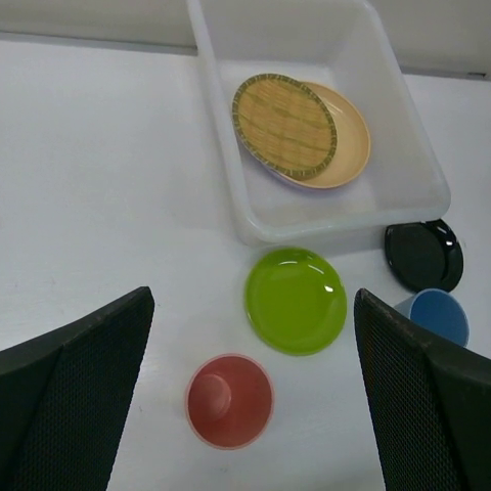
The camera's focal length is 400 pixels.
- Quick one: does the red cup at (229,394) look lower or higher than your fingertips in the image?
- lower
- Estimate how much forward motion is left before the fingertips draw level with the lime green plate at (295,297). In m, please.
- around 0.226 m
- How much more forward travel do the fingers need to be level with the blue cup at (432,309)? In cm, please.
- around 19.1 cm
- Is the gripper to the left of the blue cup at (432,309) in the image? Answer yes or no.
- yes
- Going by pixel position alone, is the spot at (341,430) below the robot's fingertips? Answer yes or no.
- yes
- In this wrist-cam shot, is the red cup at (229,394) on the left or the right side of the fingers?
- left
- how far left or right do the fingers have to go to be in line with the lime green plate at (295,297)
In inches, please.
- right by 1.7 in
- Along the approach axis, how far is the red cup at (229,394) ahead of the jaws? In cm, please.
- around 8.5 cm
